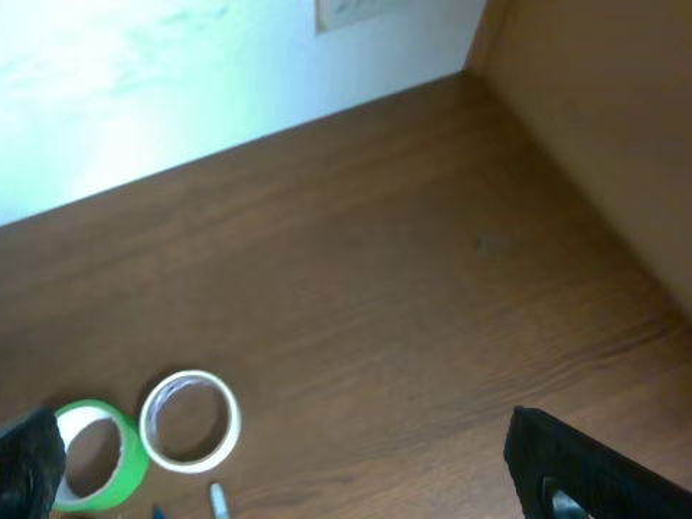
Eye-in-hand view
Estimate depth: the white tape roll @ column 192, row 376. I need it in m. Around 0.457 m.
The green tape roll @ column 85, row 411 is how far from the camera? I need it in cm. Around 42.6 cm.
